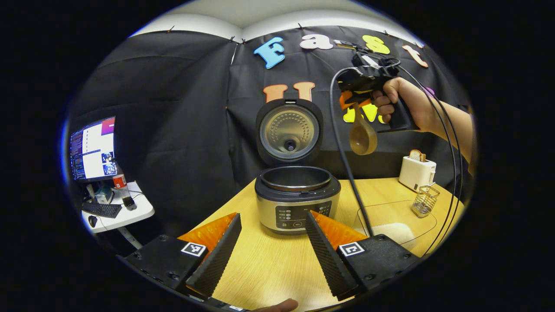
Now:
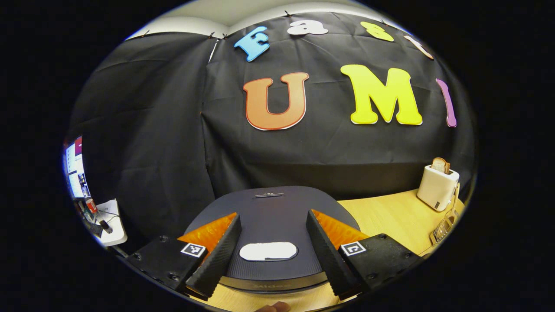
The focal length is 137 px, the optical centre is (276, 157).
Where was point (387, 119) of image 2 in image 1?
[371, 119]
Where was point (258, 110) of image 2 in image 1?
hidden
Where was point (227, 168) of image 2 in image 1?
[246, 154]
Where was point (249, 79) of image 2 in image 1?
[268, 83]
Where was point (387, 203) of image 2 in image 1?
[372, 184]
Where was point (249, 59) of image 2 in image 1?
[267, 66]
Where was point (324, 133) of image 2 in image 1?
[324, 128]
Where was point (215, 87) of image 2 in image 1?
[238, 88]
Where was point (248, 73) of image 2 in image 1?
[266, 78]
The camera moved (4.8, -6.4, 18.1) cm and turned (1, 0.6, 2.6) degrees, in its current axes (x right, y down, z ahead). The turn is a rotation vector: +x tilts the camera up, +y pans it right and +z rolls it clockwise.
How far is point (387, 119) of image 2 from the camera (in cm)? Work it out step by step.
In image 1: (371, 119)
Lens distortion: too large to triangulate
Estimated depth ≈ 36.2 cm
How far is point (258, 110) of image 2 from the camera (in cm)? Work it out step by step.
In image 1: hidden, so can't triangulate
Estimated depth ≈ 54.5 cm
